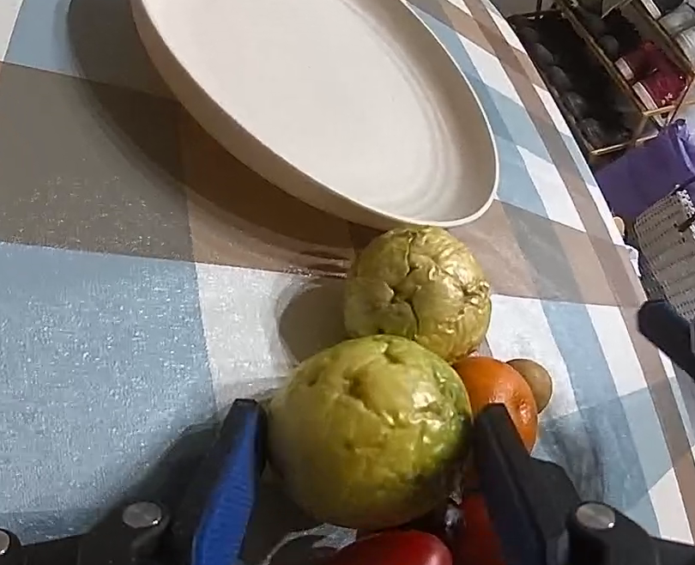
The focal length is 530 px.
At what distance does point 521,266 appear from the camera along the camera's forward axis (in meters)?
0.269

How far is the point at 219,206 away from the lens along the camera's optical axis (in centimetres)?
15.6

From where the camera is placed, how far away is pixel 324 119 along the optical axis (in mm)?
206

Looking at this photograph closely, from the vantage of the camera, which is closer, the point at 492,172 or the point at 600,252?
the point at 492,172

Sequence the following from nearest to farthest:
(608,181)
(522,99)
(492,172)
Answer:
(492,172), (522,99), (608,181)

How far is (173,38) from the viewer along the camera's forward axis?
0.557ft

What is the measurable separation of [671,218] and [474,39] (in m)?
0.871

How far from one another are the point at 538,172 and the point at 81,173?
31.7 centimetres

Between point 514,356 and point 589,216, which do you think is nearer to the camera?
point 514,356

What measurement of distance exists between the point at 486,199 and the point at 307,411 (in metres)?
0.156

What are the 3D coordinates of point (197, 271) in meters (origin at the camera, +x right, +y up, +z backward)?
(-0.041, 0.003, -0.141)

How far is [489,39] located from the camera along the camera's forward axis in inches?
18.30

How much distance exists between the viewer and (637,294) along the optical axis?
40.1 cm

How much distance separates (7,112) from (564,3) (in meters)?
1.865

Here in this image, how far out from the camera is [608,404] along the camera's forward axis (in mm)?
271

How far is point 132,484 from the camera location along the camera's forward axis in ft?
0.338

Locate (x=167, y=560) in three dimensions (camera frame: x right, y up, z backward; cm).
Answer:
(-2.7, -4.2, -6.8)
